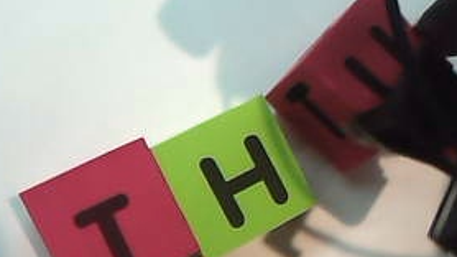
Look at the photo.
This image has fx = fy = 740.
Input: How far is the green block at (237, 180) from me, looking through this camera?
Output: 30.2cm
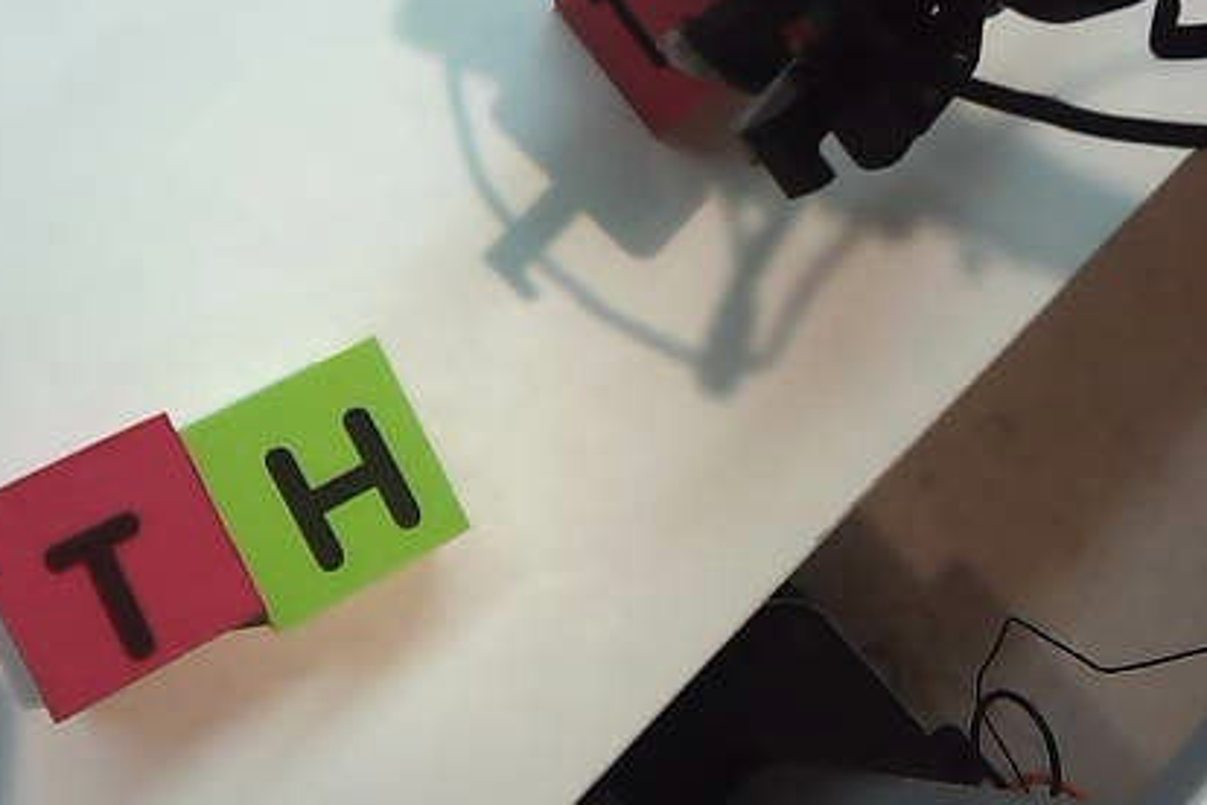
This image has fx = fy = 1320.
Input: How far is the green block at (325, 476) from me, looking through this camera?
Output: 30.4cm
